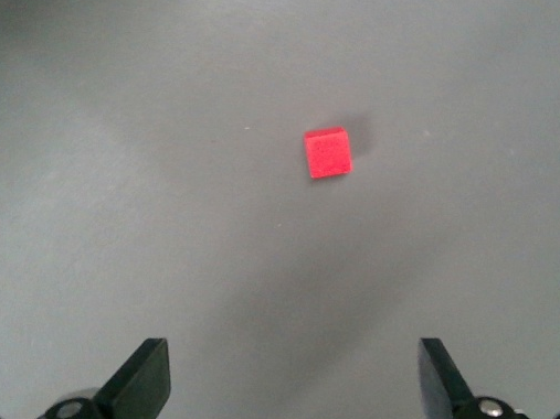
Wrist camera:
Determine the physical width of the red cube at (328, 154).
It measures about 1.4 inches.
